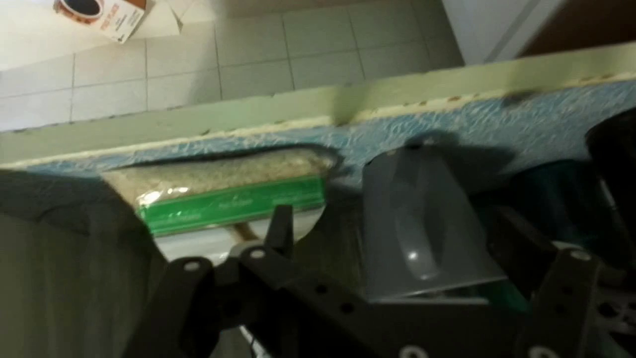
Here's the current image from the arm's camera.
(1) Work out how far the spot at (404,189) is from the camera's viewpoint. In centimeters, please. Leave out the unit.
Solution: 24.5
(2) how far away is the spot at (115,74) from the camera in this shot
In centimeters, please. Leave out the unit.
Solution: 56.9
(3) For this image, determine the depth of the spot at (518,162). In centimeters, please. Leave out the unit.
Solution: 34.9
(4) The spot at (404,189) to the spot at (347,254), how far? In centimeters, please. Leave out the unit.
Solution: 16.5
